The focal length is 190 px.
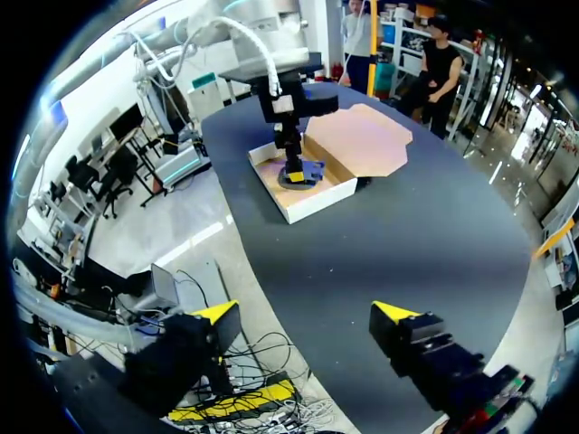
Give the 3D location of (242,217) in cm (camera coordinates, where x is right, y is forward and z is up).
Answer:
(-11.4, 34.9, 2.8)

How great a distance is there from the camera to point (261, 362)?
80.4cm

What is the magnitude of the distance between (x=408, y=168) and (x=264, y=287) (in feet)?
1.355

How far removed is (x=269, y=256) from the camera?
0.998 feet

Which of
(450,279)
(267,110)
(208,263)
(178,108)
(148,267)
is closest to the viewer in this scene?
(267,110)

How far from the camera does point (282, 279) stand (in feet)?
0.928

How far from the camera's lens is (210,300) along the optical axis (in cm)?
90.7

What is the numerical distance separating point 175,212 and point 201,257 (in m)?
0.607

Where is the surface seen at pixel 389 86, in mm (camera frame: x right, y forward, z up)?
(1343, 2055, 2256)

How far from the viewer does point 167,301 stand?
2.611 feet

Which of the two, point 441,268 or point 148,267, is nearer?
point 441,268

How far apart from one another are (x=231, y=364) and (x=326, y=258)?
85.1 centimetres

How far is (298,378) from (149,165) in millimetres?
2749

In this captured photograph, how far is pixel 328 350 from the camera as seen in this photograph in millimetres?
225

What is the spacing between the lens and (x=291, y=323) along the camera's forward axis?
24.7cm

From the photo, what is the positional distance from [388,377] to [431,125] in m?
2.075

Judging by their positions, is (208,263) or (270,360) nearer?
(270,360)

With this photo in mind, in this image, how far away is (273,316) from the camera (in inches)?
36.82

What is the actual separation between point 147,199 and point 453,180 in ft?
7.764

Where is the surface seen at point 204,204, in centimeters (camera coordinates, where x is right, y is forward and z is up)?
(-81.3, 140.3, 22.5)

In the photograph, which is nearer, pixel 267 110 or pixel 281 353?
pixel 267 110

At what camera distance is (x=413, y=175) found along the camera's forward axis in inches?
14.95

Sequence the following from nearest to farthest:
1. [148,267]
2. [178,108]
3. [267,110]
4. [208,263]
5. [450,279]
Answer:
[267,110] → [450,279] → [148,267] → [208,263] → [178,108]
